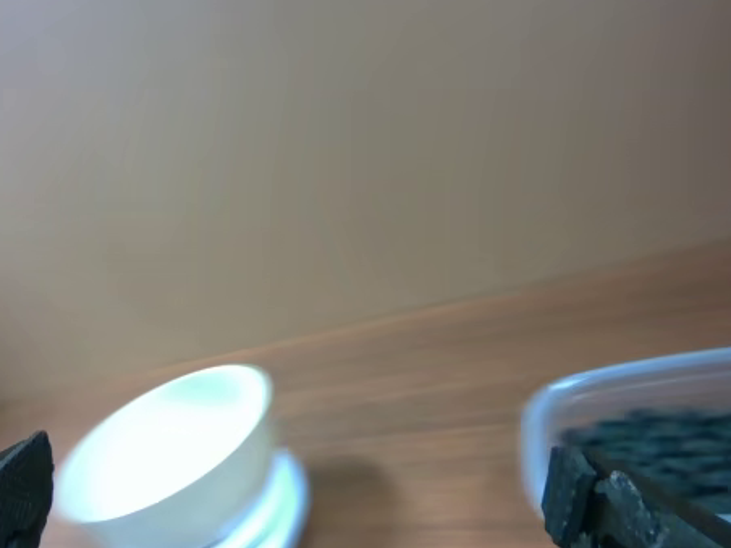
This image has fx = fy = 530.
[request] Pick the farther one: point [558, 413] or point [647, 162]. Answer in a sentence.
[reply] The farther one is point [647, 162].
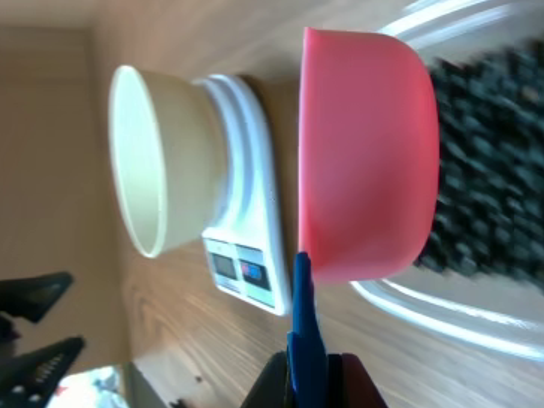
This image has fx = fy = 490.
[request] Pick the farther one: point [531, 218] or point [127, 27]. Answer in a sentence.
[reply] The farther one is point [127, 27].
